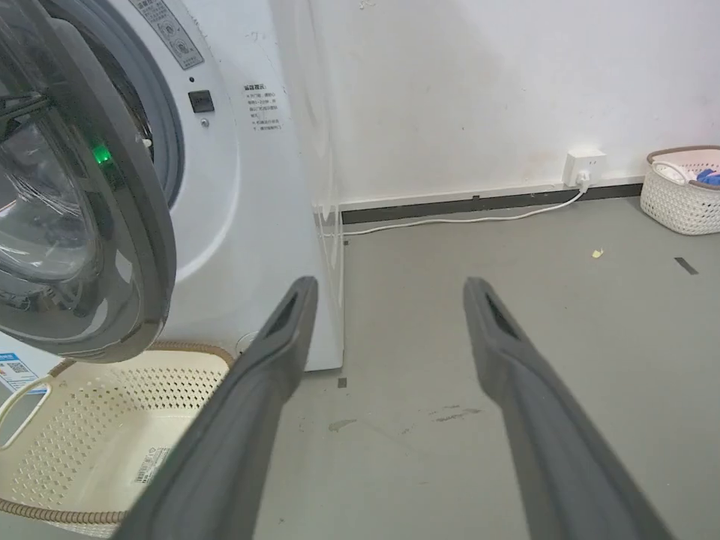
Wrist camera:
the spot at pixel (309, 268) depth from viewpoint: 52.2cm.
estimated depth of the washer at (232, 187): 46.2cm.
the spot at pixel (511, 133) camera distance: 95.8cm.
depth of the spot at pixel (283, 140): 41.2cm.
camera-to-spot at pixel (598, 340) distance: 68.0cm.
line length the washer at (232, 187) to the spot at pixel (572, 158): 94.5cm.
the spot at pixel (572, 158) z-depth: 99.1cm.
